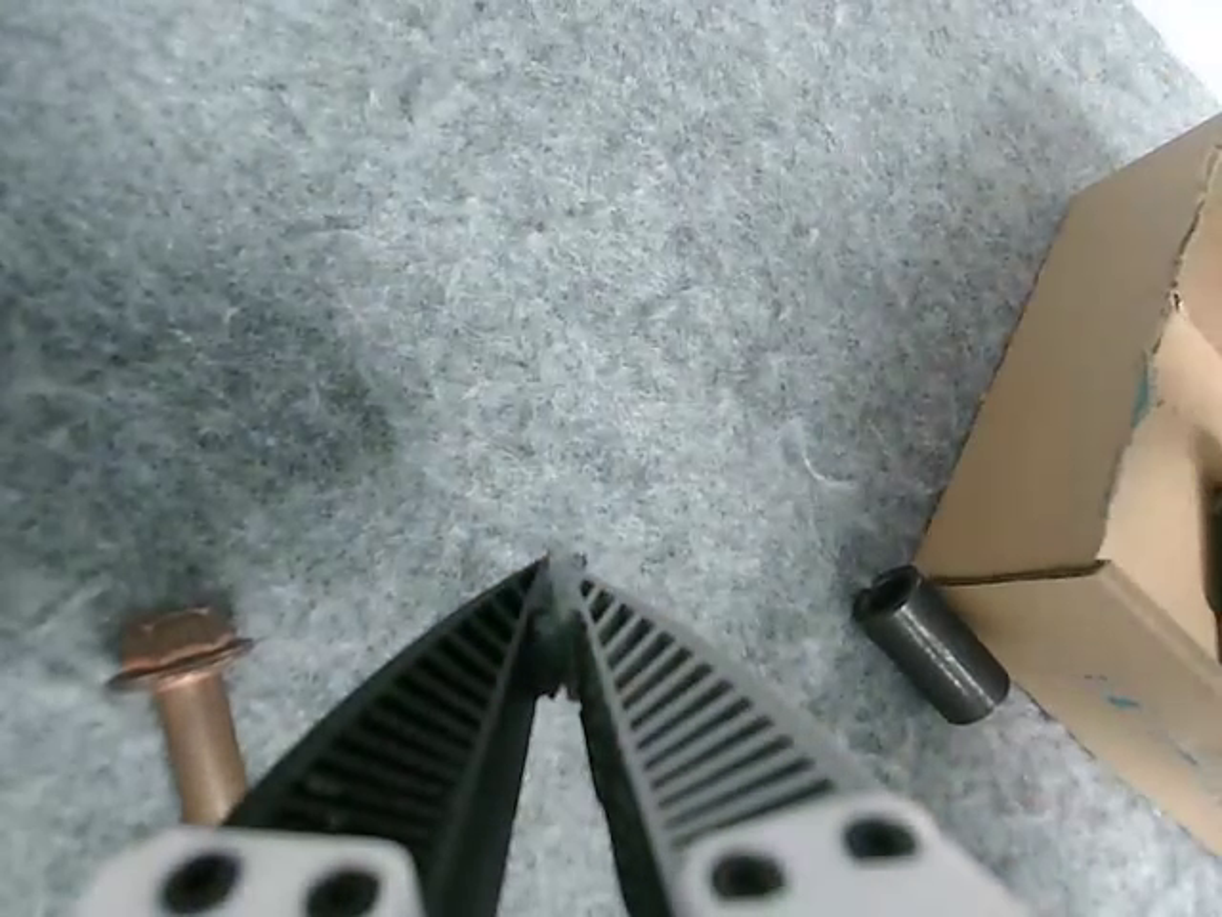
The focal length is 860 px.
| the black sleeve width (real) (millimeters) | 17 |
| est. distance the cardboard box at x=1070, y=459 to the copper bolt at x=193, y=711 (millimeters) | 174 |
| camera range to the copper bolt (millimeters) | 128 |
